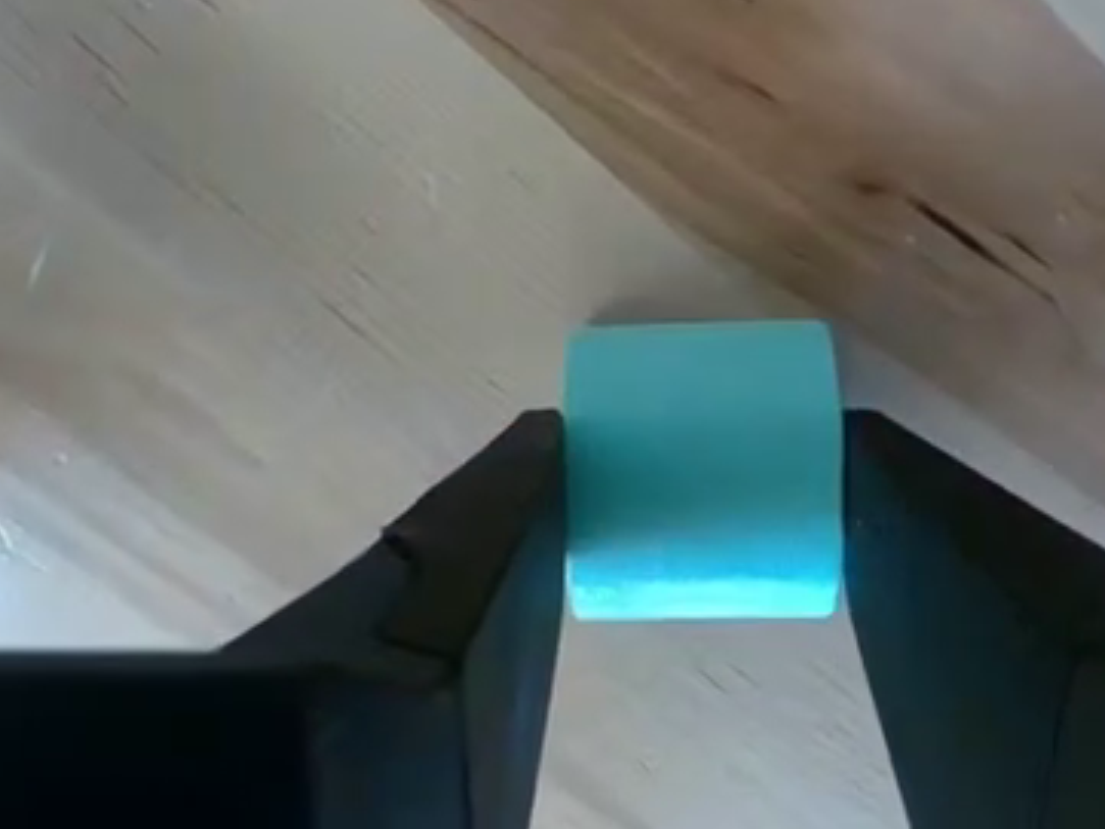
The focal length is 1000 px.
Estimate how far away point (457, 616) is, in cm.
6.3
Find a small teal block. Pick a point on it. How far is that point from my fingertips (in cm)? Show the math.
Where the fingertips would meet: at (710, 464), depth ≈ 11.0 cm
Small teal block: at (705, 405), depth ≈ 10.8 cm
Ahead = object depth - fingertip depth = 10.8 - 11.0 = -0.2 cm
Right of the fingertips ≈ -0.1 cm
Down from the fingertips ≈ -0.7 cm
Straight-line distance = sqrt(ahead^2 + right^2 + down^2) = sqrt((-0.2)^2 + (-0.1)^2 + (-0.7)^2) = 0.7 cm
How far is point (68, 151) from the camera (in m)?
0.116
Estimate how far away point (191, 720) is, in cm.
3.4
